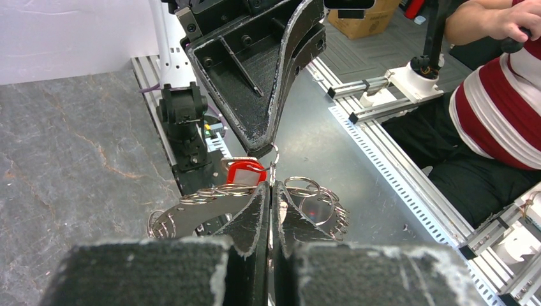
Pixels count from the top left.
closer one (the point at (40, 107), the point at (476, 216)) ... The point at (40, 107).
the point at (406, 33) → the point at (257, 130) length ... 3.724 metres.
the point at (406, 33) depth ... 3.227 metres.
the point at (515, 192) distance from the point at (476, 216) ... 0.158 metres.
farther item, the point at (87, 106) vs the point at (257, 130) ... The point at (87, 106).
